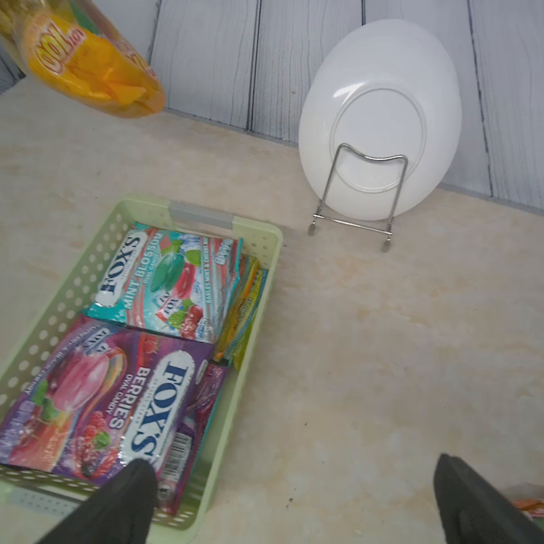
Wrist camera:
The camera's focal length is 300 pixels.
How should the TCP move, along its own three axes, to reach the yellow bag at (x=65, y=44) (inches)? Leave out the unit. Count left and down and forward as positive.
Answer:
[+8.0, -5.8, +10.3]
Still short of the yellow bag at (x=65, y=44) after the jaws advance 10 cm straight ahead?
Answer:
Yes
